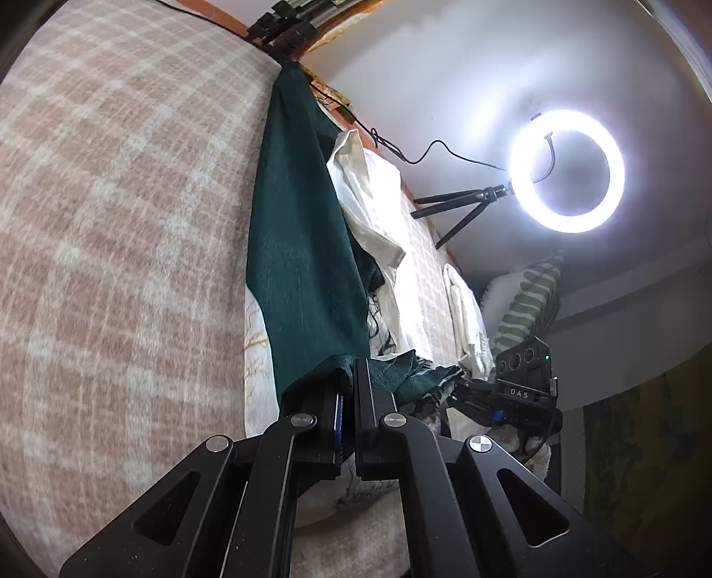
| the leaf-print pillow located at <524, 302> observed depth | 31.3 inches |
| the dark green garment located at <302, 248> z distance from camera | 7.1 inches |
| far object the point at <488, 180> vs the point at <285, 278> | the point at <488, 180> |
